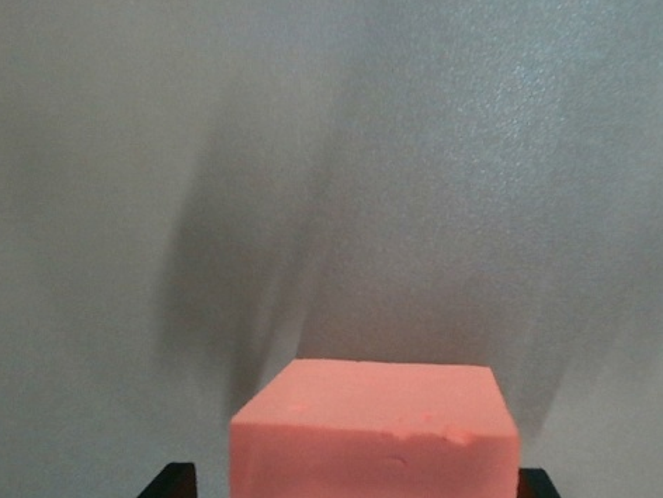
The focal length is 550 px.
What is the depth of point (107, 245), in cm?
17.3
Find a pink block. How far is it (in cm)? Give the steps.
Location: (374, 470)
Edge pixels: (231, 490), (515, 494)
Size in pixels = √((515 − 231)² + (494 − 490)²) = 284 px
Physical size ≈ 6.0 cm
Depth = focal length × physical size ÷ size in pixels = 550 × 6.0 ÷ 284 = 11.6 cm
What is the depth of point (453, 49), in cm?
16.2
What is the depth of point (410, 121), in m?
0.164
